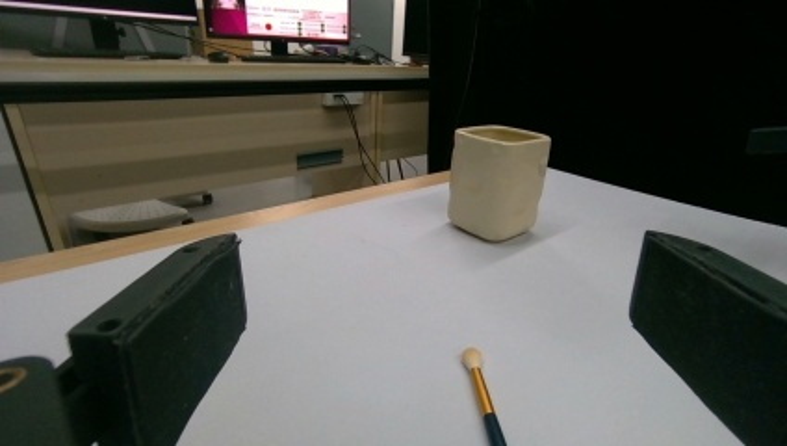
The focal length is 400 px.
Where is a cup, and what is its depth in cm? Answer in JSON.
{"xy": [498, 179], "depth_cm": 39.6}
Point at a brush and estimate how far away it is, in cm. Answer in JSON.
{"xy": [481, 393], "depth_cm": 23.1}
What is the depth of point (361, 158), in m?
1.74
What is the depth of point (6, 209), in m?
1.06
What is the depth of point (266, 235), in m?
0.42
